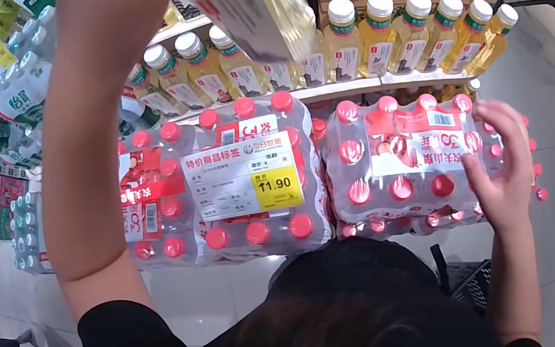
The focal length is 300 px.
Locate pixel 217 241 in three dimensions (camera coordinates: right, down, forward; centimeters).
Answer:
(-8.2, 9.3, 39.7)

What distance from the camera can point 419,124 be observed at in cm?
38.4

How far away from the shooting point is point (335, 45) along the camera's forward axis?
1.562 ft

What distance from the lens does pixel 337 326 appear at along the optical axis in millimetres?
224

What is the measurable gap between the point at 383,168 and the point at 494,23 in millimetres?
410

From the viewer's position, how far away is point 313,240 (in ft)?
1.389

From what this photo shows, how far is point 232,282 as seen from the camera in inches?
57.60

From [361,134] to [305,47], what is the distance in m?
0.192

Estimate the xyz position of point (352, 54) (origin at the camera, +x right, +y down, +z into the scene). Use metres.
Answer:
(0.130, -0.211, 0.482)

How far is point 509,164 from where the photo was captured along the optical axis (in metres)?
0.208

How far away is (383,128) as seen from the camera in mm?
391

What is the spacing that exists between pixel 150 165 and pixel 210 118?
12.2cm

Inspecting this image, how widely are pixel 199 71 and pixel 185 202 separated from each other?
0.230m

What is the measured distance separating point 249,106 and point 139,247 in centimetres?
27.9

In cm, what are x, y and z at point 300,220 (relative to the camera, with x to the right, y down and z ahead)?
(3.0, 6.0, 37.5)

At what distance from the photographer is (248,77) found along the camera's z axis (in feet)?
1.722

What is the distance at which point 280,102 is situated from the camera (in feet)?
1.395

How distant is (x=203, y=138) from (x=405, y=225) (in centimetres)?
47.2
